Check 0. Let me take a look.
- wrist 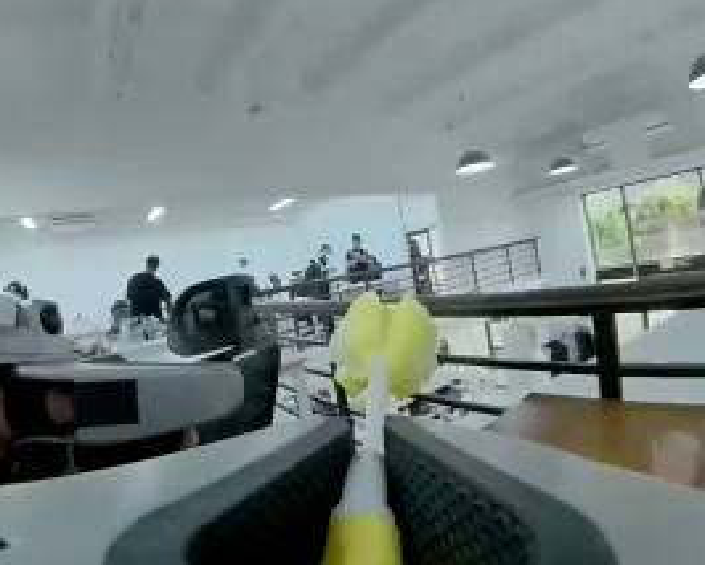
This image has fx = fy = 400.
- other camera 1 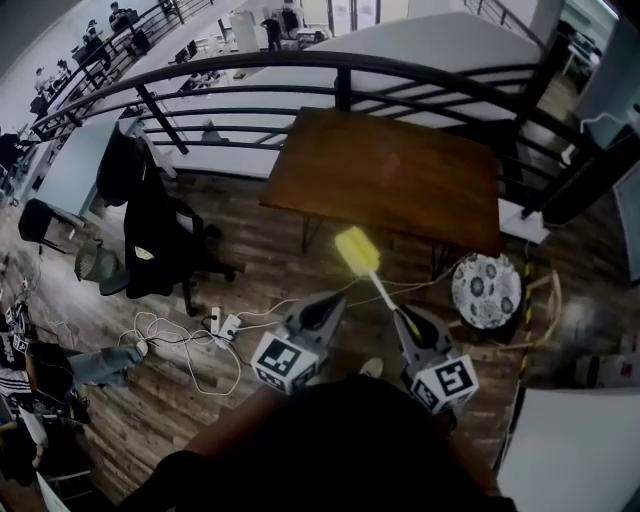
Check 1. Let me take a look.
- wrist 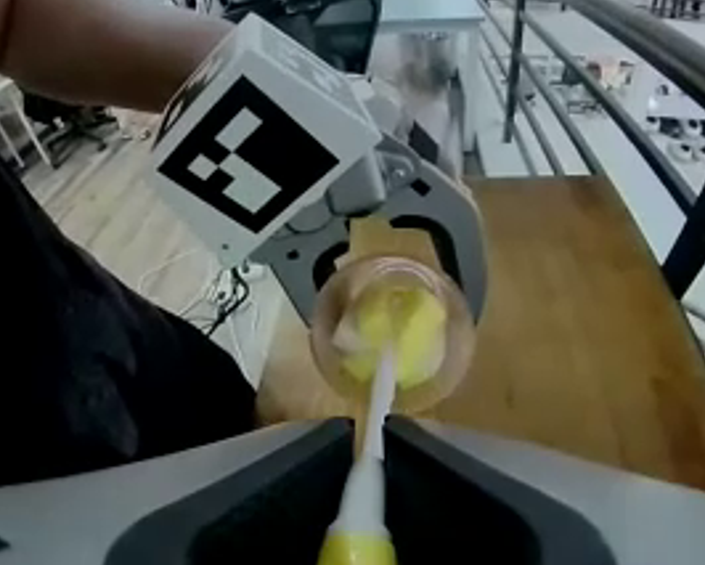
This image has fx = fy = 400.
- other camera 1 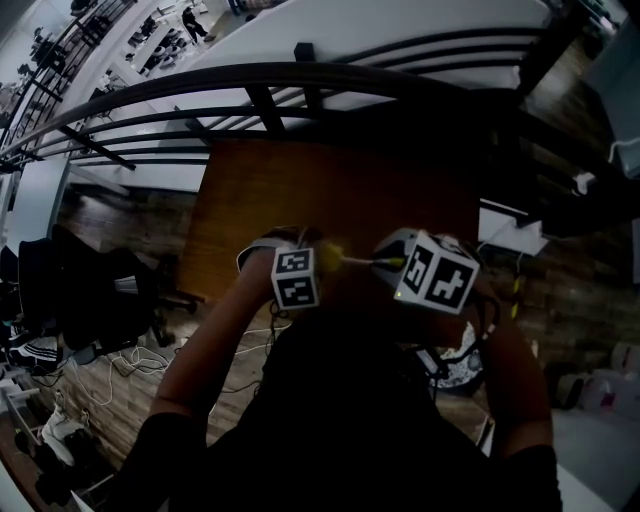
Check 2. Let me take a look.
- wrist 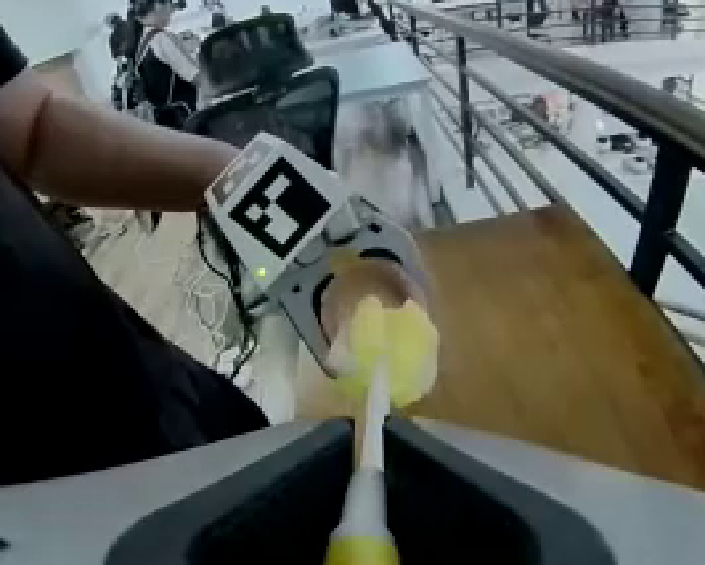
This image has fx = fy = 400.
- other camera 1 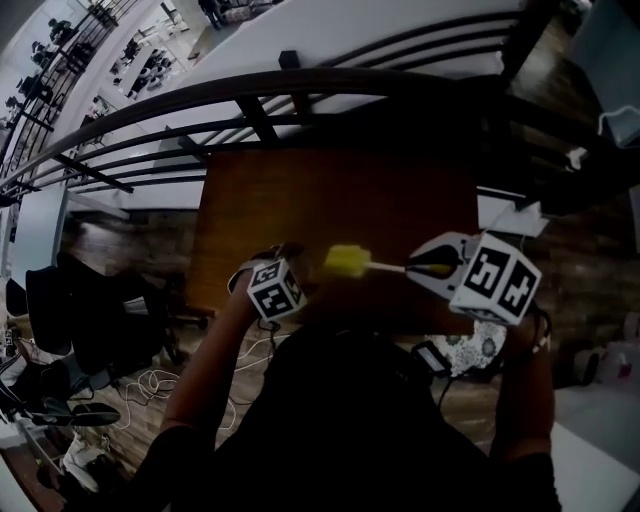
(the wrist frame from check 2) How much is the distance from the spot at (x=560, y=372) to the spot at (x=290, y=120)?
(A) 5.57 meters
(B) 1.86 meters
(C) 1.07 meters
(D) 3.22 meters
C
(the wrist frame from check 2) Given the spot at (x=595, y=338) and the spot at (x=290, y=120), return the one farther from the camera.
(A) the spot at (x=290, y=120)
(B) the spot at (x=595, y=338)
A
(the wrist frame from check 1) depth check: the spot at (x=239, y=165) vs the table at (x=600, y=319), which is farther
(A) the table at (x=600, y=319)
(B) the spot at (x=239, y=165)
A
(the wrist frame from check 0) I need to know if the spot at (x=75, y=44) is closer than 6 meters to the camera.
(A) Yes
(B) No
A
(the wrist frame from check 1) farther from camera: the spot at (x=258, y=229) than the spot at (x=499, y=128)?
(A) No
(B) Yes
A
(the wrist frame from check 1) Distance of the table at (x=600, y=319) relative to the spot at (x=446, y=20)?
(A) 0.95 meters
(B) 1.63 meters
B
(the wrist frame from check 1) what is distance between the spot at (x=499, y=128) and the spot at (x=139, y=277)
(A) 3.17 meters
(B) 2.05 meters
B
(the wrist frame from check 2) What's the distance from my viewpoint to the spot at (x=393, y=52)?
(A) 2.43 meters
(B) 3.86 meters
A
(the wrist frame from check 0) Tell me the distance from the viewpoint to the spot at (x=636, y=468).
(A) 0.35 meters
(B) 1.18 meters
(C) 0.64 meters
C
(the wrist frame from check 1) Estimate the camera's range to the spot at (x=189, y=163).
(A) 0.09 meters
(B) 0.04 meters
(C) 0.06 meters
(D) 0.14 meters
D
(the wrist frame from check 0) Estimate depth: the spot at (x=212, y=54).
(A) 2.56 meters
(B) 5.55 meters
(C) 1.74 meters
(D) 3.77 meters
D
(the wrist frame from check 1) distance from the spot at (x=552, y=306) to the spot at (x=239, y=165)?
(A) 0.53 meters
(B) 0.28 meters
A
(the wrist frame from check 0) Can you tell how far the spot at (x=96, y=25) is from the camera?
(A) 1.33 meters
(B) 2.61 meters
B
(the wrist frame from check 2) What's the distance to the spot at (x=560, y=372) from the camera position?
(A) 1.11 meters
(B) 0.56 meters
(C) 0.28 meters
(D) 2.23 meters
B
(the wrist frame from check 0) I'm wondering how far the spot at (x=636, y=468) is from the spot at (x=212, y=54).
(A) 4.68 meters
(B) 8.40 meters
A
